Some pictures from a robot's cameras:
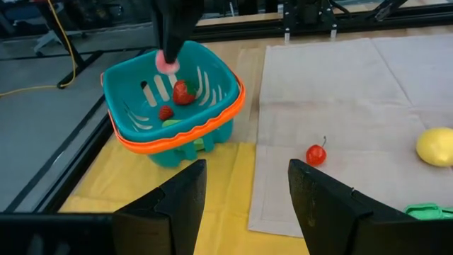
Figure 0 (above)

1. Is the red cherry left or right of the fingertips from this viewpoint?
right
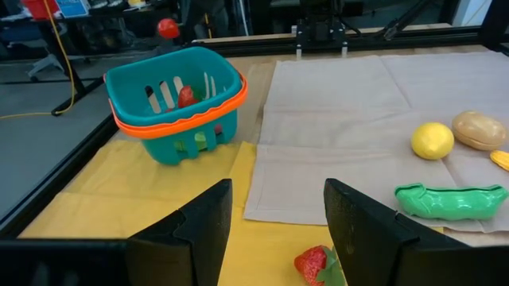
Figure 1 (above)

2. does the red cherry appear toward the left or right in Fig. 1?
left
